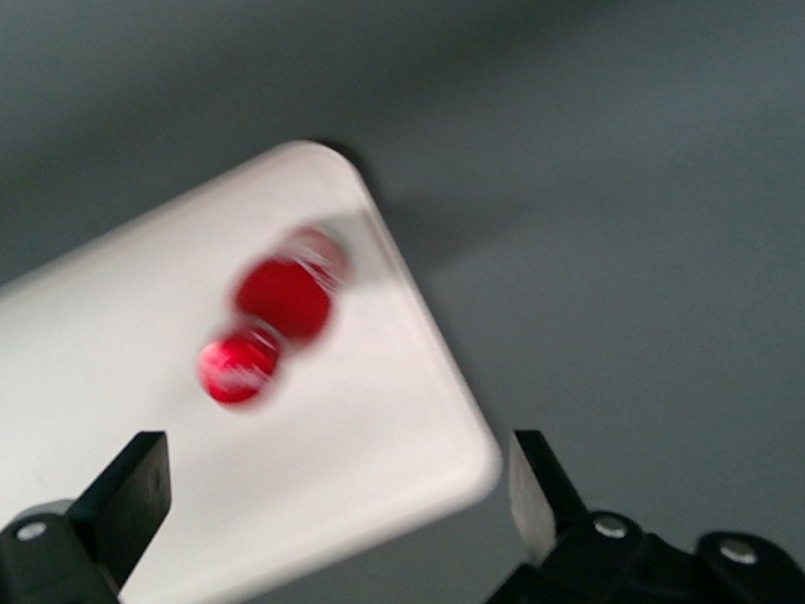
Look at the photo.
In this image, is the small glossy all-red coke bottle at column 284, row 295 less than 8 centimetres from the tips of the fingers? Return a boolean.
False

